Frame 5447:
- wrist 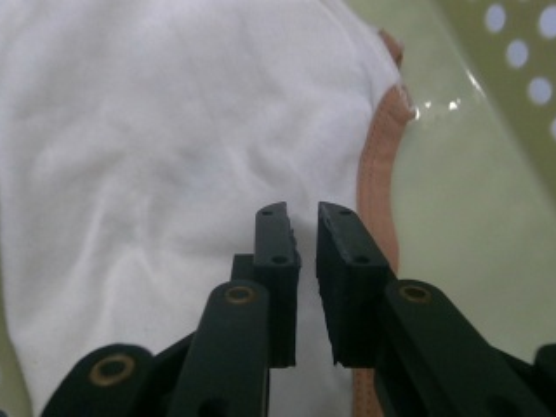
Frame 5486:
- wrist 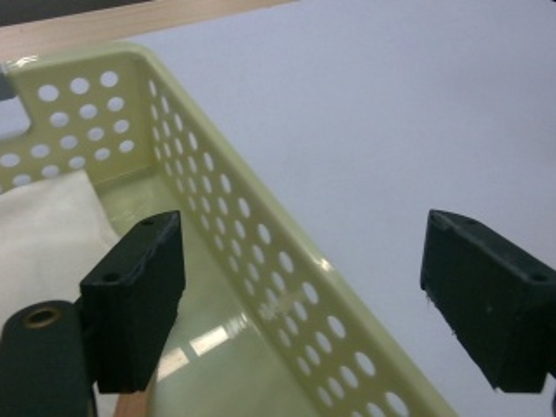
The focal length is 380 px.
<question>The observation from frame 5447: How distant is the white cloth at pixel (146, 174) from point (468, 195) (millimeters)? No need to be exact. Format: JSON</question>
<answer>{"estimate_mm": 119}</answer>
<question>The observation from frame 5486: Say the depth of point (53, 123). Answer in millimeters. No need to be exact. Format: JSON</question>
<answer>{"estimate_mm": 193}</answer>
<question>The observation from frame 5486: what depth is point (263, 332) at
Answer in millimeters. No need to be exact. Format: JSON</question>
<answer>{"estimate_mm": 191}</answer>
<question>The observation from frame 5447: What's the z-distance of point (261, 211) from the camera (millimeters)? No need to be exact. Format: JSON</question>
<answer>{"estimate_mm": 104}</answer>
